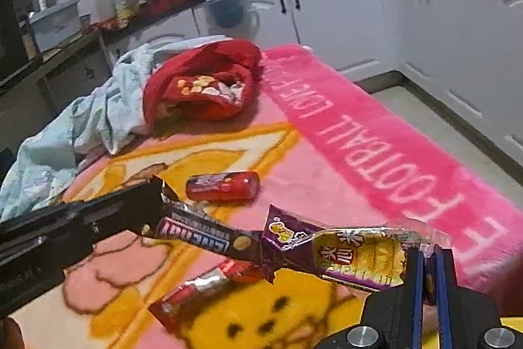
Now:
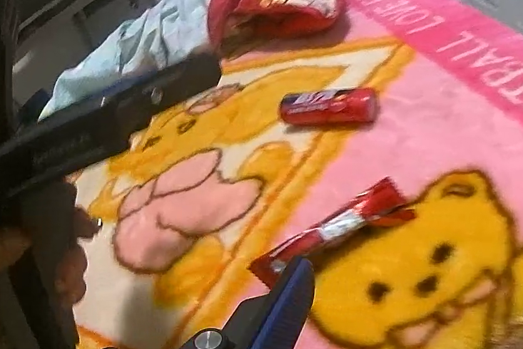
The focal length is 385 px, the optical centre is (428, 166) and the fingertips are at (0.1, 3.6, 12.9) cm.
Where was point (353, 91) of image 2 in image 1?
[238, 174]
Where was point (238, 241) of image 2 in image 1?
[149, 291]
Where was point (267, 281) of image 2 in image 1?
[162, 319]
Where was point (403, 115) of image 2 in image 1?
[278, 194]
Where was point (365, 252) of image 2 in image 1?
[229, 301]
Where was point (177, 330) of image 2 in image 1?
out of view
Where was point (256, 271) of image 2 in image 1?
[155, 312]
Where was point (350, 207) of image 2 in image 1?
[218, 267]
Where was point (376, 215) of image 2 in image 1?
[237, 273]
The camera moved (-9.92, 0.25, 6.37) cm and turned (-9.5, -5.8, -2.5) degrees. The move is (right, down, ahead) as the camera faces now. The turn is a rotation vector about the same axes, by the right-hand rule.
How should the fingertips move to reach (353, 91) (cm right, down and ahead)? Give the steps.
In image 1: (238, 174)
Lens distortion: too large to triangulate
Estimated depth: about 33.0 cm
Right of the camera: about -6.7 cm
Down from the camera: about -6.5 cm
Offset = (right, down, depth) - fingertips = (-6.7, -6.5, 33.0) - (0.1, 3.6, 12.9) = (-6.8, -10.1, 20.1) cm
Between the fingers? no
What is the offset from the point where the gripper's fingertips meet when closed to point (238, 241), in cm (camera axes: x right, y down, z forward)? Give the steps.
In image 1: (149, 291)
Lens distortion: too large to triangulate
Estimated depth: about 26.2 cm
Right of the camera: about -14.4 cm
Down from the camera: about 5.7 cm
Offset = (right, down, depth) - fingertips = (-14.4, 5.7, 26.2) - (0.1, 3.6, 12.9) = (-14.5, 2.1, 13.3) cm
Between the fingers? no
